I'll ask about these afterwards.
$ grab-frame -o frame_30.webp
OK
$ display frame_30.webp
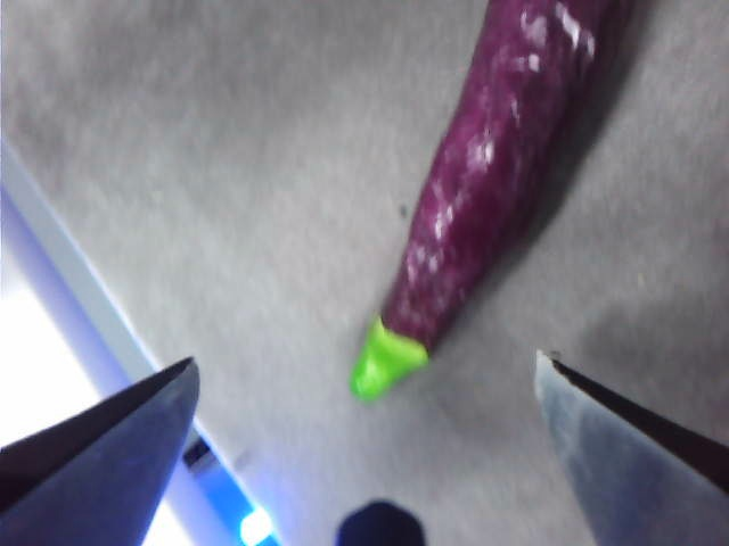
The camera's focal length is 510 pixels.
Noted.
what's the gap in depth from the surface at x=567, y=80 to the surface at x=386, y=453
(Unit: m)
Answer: Approximately 0.036 m.
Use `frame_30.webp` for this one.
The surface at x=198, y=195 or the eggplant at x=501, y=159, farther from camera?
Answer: The surface at x=198, y=195.
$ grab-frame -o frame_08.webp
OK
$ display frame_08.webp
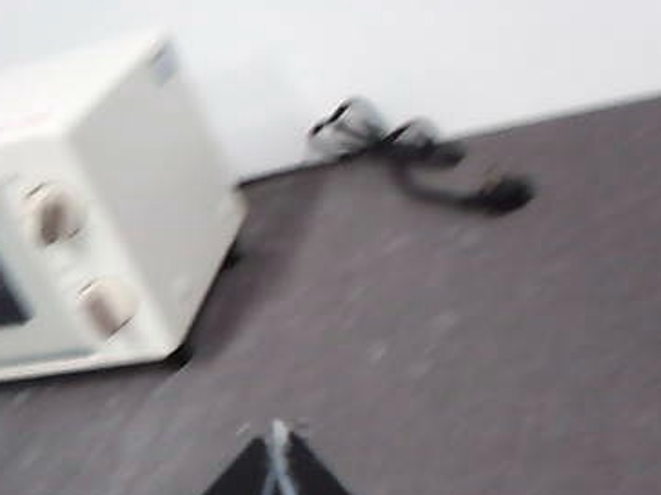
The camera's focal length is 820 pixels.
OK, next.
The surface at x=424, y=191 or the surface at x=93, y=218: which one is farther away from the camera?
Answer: The surface at x=424, y=191.
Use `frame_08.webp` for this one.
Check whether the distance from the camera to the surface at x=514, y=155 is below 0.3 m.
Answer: Nope.
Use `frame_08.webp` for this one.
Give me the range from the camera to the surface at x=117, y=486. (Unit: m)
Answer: Approximately 0.497 m.
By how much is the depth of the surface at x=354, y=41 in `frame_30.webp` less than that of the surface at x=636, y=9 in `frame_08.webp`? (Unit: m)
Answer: 0.532 m.
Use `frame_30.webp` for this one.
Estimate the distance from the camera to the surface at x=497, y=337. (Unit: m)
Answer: Approximately 0.171 m.
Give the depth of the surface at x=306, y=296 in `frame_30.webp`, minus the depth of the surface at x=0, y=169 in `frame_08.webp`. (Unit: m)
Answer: -0.311 m.
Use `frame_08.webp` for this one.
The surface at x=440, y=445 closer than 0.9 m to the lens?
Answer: Yep.
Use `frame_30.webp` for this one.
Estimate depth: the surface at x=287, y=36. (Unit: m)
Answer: Approximately 0.196 m.
